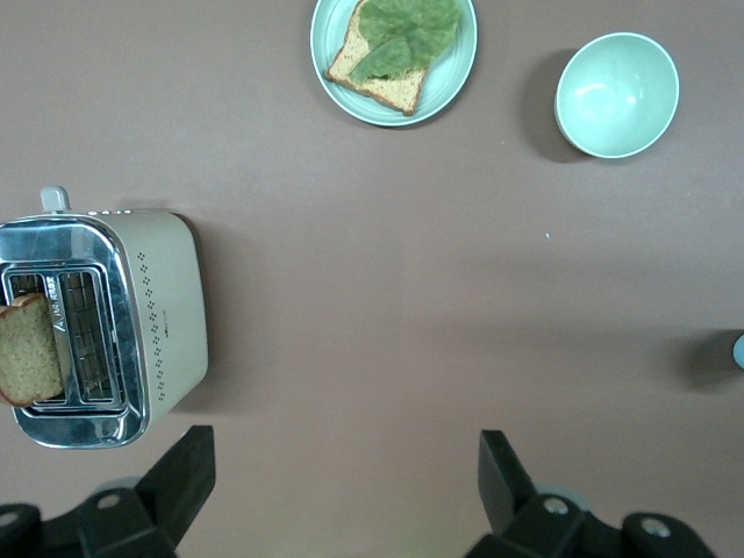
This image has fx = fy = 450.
how far r the fingers from the toaster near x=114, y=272
Answer in a sentence.
The straight-line distance between the gripper tips and the toaster is 37.7 centimeters.

